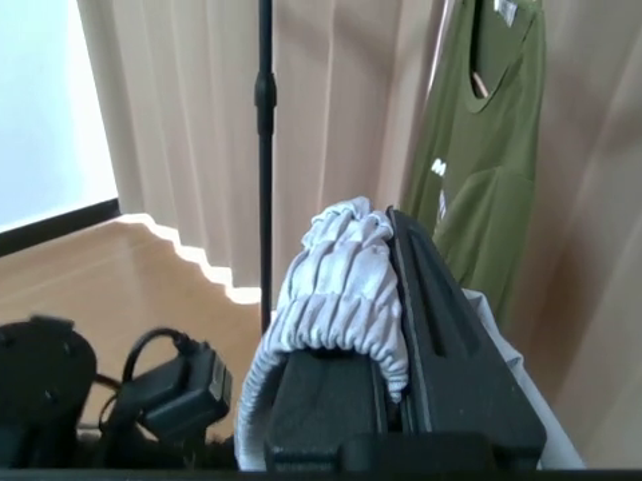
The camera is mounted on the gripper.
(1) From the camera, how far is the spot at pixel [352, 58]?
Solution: 27.2 inches.
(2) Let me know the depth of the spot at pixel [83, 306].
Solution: 51.3 inches.
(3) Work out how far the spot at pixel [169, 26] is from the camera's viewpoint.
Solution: 35.7 inches.
